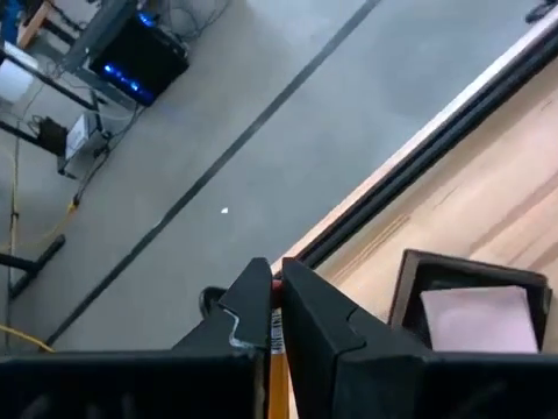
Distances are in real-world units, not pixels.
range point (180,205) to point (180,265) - 37 centimeters.
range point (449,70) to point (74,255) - 250 centimeters.
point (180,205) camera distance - 206 centimeters.
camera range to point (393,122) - 147 centimeters.
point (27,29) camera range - 231 centimeters.
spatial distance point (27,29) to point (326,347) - 303 centimeters.
